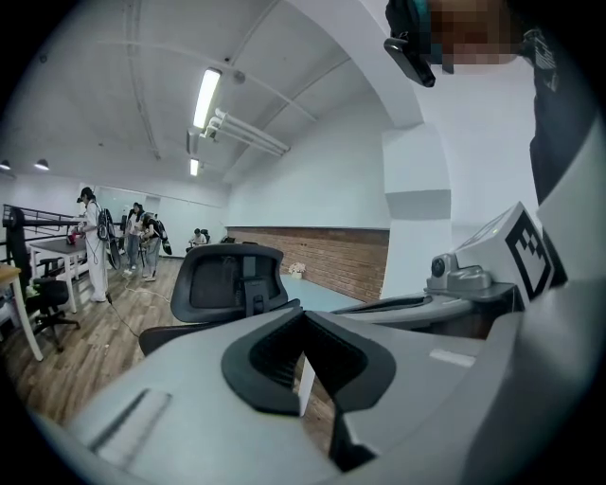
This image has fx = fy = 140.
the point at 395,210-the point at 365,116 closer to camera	the point at 395,210
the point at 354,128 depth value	1.35 metres
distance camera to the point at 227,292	0.33 metres
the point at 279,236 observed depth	2.45 metres
